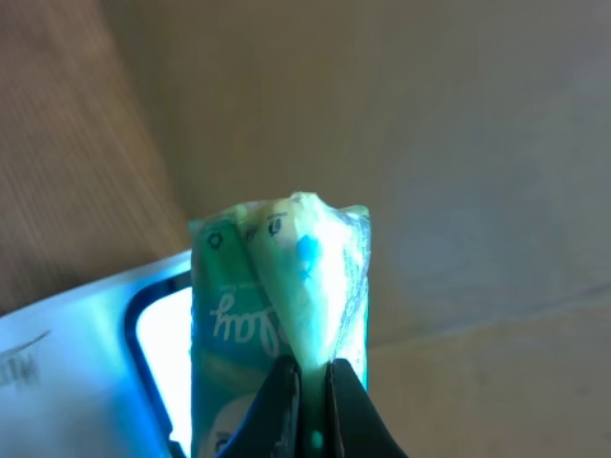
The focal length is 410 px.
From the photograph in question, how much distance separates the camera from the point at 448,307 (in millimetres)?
227

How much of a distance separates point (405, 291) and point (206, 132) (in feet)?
0.540

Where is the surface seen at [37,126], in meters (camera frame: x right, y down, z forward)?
(-0.134, -0.051, 0.211)

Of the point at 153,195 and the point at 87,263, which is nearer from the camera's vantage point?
the point at 87,263

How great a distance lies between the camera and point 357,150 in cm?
23.6

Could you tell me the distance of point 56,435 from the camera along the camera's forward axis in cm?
13.3

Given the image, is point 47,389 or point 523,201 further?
point 523,201

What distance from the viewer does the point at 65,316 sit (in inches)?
5.28

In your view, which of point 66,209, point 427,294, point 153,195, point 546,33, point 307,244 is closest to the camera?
point 307,244

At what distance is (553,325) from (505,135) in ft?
0.328

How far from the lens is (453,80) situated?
20.9cm

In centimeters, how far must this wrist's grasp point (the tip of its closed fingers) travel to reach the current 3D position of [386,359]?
16.5

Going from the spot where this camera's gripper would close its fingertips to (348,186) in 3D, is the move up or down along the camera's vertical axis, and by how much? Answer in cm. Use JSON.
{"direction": "up", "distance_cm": 5.9}

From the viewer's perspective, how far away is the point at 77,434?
0.132 m

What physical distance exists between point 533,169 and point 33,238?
238 mm

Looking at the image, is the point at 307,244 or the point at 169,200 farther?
the point at 169,200

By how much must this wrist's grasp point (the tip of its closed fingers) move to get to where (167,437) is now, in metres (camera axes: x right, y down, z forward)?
(-0.049, 0.034, 0.042)

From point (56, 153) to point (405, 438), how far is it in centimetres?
25.3

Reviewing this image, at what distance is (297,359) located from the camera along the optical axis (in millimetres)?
89

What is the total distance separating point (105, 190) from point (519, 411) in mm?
257

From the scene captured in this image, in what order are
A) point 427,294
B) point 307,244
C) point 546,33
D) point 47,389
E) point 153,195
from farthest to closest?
point 153,195 → point 427,294 → point 546,33 → point 47,389 → point 307,244

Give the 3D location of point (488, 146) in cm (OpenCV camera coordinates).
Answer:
(9.4, -4.2, 20.6)

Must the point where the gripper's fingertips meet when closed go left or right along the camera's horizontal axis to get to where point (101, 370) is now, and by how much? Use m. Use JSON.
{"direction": "left", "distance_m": 0.069}

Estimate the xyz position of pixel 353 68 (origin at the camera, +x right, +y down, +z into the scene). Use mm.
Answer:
(27, -91, 231)

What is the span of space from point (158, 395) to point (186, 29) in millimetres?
234

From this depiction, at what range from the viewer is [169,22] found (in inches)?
11.05

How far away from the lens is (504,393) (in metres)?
0.221
